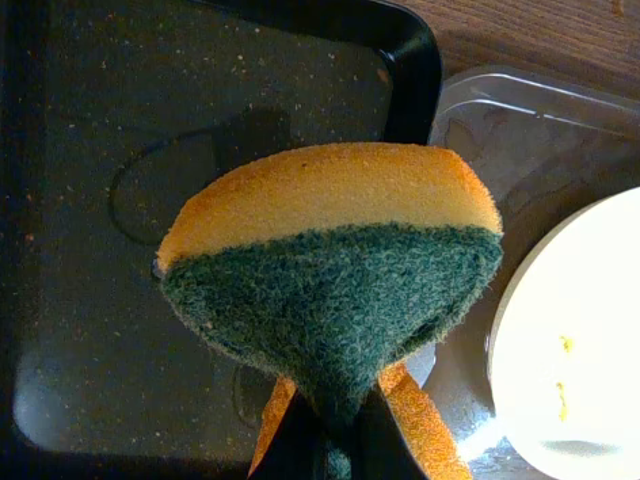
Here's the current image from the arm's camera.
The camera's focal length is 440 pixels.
[request] Tell me how much more distant the black tray at pixel (69, 198) is than the sponge at pixel (330, 252).
[reply] 5.4 inches
[request] distance camera the brown tray at pixel (520, 130)
[reply] 8.8 inches
[request] How far does the camera sit from the spot at pixel (564, 102)?
[reply] 8.7 inches
[request] So which is further, the spot at pixel (609, 53) or the spot at pixel (288, 261)?
[reply] the spot at pixel (609, 53)
[request] If I drew a straight line from the black tray at pixel (69, 198) to the spot at pixel (221, 274), how long would it be?
[reply] 6.6 inches
[request] What's the range from the camera to the spot at pixel (221, 274)?
[reply] 2.8 inches
